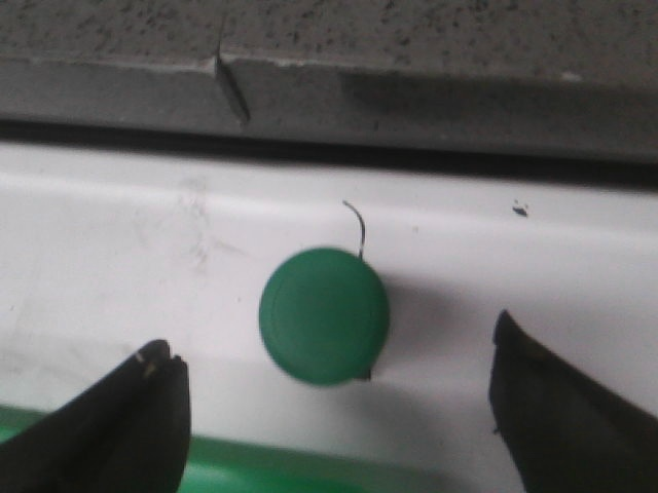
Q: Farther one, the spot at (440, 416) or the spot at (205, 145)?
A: It's the spot at (205, 145).
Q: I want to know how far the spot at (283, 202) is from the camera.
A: About 23.3cm from the camera.
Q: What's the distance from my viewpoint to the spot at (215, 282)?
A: Close to 22.5cm.
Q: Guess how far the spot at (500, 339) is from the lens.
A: About 10.9cm from the camera.
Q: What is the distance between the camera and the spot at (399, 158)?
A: It's roughly 23.4cm from the lens.
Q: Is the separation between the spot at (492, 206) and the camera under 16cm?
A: no
